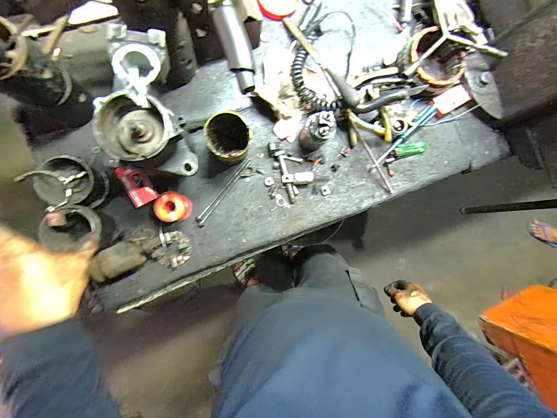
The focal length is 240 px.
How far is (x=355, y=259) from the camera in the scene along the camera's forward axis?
135.2cm

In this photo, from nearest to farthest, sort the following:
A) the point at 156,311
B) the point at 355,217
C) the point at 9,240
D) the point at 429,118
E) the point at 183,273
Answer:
the point at 9,240, the point at 183,273, the point at 429,118, the point at 156,311, the point at 355,217

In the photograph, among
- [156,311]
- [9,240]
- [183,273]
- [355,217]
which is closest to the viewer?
[9,240]

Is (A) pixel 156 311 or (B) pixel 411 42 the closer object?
(B) pixel 411 42

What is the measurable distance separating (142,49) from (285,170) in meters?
0.301

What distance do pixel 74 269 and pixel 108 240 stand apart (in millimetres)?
167

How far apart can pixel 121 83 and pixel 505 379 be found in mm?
677

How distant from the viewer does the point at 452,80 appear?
51.1 centimetres

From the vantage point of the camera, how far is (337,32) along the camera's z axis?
520 millimetres

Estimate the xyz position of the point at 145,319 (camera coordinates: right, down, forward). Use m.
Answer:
(-0.613, 0.510, 1.120)

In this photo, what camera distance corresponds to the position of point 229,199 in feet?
1.660

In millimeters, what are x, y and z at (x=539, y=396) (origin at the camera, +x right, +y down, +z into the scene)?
(1260, 904, 1172)

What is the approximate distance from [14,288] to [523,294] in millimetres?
2111

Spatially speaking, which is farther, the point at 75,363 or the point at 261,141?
the point at 261,141

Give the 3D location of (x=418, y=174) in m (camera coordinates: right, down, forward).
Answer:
(0.317, -0.077, 0.549)

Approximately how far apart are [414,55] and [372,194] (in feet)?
0.939

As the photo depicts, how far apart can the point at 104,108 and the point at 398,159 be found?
541 mm

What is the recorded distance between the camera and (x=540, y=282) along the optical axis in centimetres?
149.4

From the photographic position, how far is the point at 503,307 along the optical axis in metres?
1.349

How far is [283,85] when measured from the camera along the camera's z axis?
483 mm

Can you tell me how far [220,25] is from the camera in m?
0.268

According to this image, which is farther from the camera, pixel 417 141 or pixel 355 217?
pixel 355 217

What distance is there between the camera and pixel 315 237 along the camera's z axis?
127.3 centimetres
